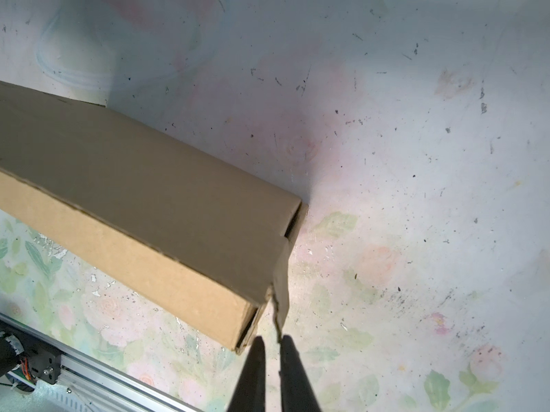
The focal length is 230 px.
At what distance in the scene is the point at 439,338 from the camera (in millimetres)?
268

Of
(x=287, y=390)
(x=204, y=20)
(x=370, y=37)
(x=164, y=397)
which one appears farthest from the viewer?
(x=164, y=397)

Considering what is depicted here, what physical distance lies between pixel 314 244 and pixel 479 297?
184mm

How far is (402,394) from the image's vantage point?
28.7 centimetres

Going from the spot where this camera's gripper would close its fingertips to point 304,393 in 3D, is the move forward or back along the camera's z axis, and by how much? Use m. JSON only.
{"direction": "back", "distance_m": 0.028}

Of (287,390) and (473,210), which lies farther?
(473,210)

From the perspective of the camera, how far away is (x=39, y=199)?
109mm

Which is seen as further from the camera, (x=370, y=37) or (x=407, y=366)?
(x=407, y=366)

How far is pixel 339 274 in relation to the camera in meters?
0.28

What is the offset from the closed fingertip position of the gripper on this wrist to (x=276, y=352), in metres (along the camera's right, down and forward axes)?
(0.005, 0.135, 0.220)

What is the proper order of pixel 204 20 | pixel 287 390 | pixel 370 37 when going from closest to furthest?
pixel 287 390
pixel 370 37
pixel 204 20

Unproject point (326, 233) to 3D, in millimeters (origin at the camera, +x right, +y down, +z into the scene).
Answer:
(61, 31, 274)

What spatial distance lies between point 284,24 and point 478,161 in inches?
9.21

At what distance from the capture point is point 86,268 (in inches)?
13.94

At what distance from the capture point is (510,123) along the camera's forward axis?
0.23 m

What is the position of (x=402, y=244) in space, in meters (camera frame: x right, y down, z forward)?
(0.141, 0.041, 0.261)

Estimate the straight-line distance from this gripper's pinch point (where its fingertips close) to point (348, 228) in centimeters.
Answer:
20.0

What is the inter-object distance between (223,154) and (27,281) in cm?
41.9

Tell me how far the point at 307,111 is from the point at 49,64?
1.143 ft

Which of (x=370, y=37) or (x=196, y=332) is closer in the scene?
(x=370, y=37)

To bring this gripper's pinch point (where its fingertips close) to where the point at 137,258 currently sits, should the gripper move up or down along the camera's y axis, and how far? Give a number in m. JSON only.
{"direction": "up", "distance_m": 0.031}

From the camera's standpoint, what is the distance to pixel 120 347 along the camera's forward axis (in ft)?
1.21

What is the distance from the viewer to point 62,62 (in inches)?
12.01

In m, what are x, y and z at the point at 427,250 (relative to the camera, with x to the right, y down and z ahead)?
(0.166, 0.046, 0.257)

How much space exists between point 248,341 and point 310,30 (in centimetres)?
27.1

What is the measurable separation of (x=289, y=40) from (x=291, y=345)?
26.7cm

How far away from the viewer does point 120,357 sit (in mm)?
371
